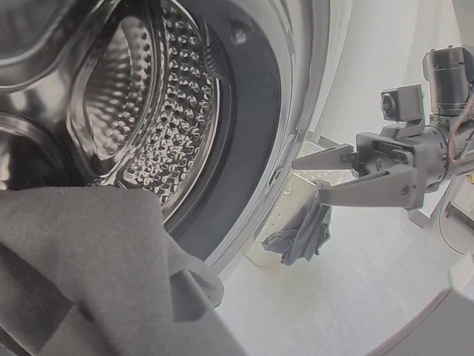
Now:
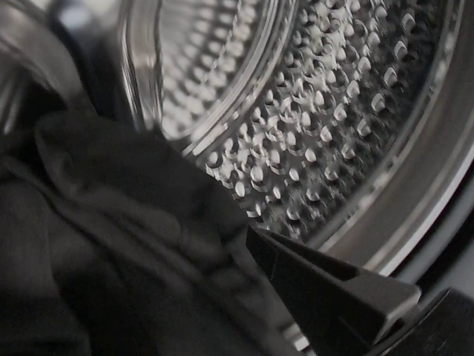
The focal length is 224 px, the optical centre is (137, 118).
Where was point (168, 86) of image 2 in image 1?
[99, 132]
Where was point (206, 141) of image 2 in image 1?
[127, 156]
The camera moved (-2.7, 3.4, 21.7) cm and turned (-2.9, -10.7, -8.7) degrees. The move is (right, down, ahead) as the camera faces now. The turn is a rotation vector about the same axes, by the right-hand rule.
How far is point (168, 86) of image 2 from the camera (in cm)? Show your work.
Match in image 1: (99, 132)
Lens distortion: small
Corrected for the turn = (99, 132) rotated by (2.9, 10.7, 8.7) degrees = (140, 118)
Parallax in y = 118 - 86 = 32 px
Pixels from centre = 118 - 118 = 0 px
Depth = (focal length * move down - pixels from centre * move ahead) / parallax = (224 * 3.4 - 0 * 21.7) / 32 = (761.6 - 0) / 32 = 761.6 / 32 = 23.8 cm
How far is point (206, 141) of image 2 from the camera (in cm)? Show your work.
Match in image 1: (127, 156)
Lens distortion: small
Corrected for the turn = (127, 156) rotated by (2.9, 10.7, 8.7) degrees = (164, 146)
Parallax in x = 164 - 206 = -42 px
Pixels from centre = 164 - 137 = 27 px
Depth = (focal length * move right - pixels from centre * move ahead) / parallax = (224 * (-2.7) - 27 * 21.7) / (-42) = (-604.8 - 585.9) / (-42) = -1190.7 / (-42) = 28.4 cm
